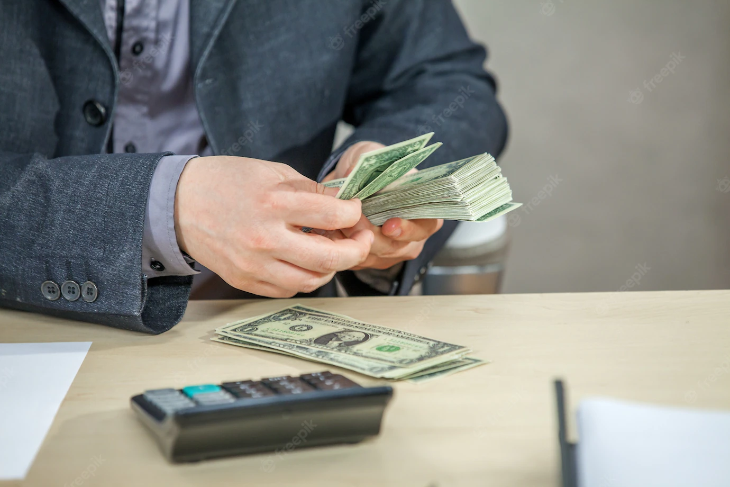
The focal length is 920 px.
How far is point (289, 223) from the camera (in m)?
0.58
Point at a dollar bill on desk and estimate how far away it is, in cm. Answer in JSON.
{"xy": [342, 342], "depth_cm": 57.1}
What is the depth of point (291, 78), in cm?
83.3
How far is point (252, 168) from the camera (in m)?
0.59
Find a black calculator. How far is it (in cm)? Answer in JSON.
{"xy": [261, 415], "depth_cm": 44.0}
